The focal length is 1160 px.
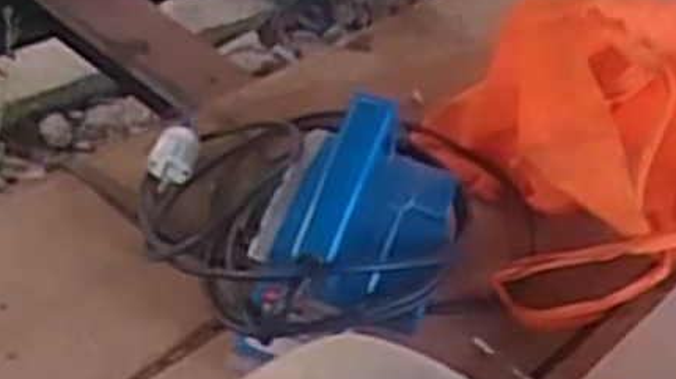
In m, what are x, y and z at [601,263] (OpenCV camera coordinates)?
(0.226, 0.064, 0.984)

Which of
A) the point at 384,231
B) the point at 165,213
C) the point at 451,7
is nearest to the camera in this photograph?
the point at 384,231

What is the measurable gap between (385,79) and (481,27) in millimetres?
190

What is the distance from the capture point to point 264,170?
104.3 centimetres

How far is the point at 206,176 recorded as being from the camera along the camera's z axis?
3.231ft

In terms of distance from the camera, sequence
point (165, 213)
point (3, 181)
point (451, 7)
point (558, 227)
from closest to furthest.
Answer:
point (165, 213)
point (558, 227)
point (451, 7)
point (3, 181)

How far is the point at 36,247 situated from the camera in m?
0.867

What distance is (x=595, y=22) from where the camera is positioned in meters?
0.911

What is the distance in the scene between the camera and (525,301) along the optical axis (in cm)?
95.3

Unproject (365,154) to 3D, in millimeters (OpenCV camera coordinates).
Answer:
(21, -26, 873)

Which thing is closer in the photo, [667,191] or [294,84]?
[667,191]

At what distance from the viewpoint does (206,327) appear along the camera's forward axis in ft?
2.826

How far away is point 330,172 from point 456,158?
255mm

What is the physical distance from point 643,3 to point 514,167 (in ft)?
0.644

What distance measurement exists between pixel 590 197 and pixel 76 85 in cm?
192.8

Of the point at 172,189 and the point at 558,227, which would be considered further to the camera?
the point at 558,227

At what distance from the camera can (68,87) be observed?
2.670 metres

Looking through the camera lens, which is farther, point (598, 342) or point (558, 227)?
point (558, 227)

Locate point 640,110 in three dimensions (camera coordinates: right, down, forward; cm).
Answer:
(26.7, -6.9, 100.9)

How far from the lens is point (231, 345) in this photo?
843 mm

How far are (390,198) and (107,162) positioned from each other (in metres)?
0.254

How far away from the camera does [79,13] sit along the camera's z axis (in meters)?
1.218
